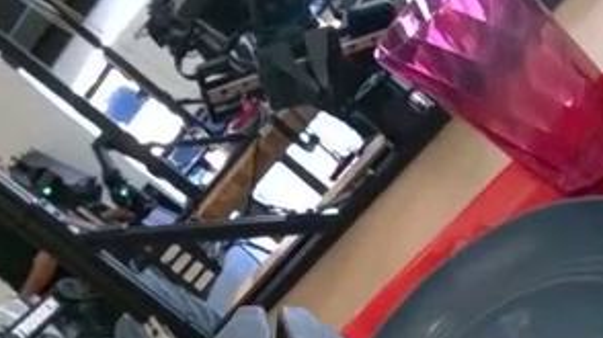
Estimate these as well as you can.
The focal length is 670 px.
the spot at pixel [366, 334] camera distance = 0.478 m.
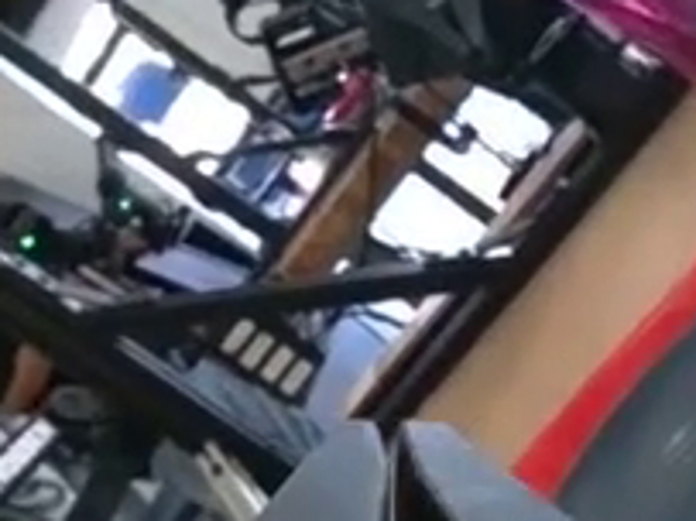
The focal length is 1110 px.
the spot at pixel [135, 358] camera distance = 0.820 m.
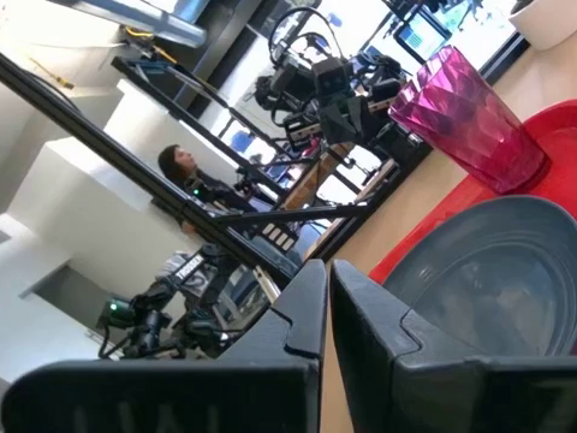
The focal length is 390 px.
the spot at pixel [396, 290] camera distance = 0.386 m.
